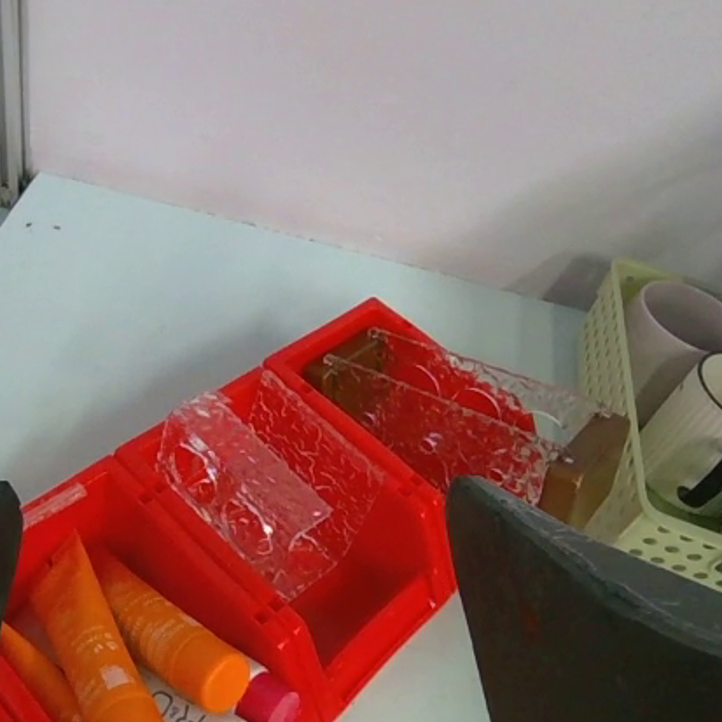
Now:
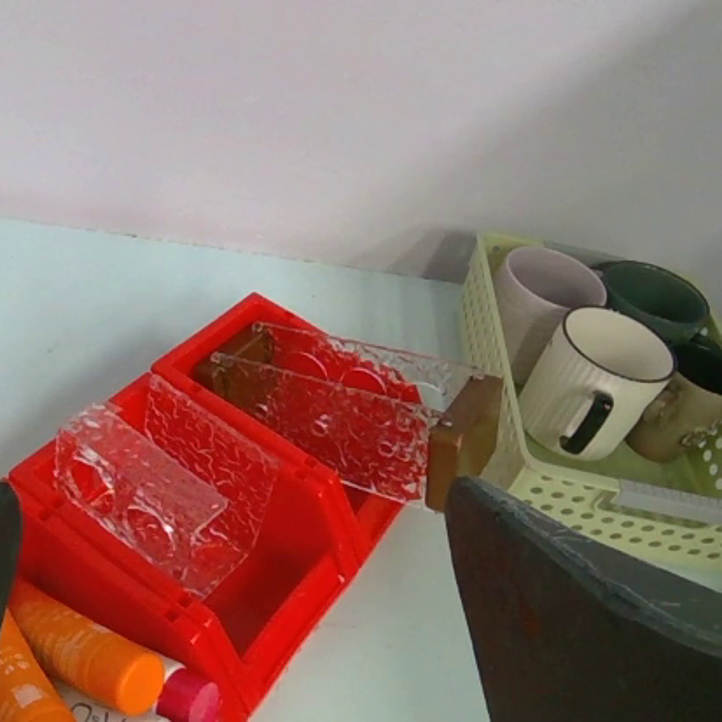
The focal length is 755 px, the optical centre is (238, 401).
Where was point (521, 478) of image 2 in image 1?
[635, 526]
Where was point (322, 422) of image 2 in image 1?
[431, 439]
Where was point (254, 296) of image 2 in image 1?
[373, 301]
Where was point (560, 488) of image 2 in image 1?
[676, 543]
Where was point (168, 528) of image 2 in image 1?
[267, 529]
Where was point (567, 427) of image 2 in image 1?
[687, 478]
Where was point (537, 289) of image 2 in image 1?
[672, 327]
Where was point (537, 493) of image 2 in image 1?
[650, 544]
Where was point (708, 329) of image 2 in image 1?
out of view
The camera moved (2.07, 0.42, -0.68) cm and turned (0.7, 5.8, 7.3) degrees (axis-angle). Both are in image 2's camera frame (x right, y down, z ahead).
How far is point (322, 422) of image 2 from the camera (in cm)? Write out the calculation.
Match in image 1: (431, 439)
Lens distortion: small
Without the rotation = (431, 439) rotated by (-0.7, -5.8, -7.3) degrees = (355, 428)
Shift in x = 355 - 322 = 33 px
Pixels from centre = 355 - 238 = 117 px
Depth = (focal length × move right - pixels from centre × move ahead) / shift = (755 × 2.07 - 117 × (-0.68)) / 33 = (1562.85 - (-79.56)) / 33 = 1642.41 / 33 = 49.8 cm
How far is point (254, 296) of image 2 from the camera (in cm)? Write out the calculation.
Match in image 1: (373, 301)
Lens distortion: small
Without the rotation = (373, 301) rotated by (-0.7, -5.8, -7.3) degrees = (282, 300)
Shift in x = 282 - 254 = 28 px
Pixels from centre = 282 - 238 = 44 px
Depth = (focal length × move right - pixels from centre × move ahead) / shift = (755 × 2.07 - 44 × (-0.68)) / 28 = (1562.85 - (-29.92)) / 28 = 1592.77 / 28 = 56.9 cm
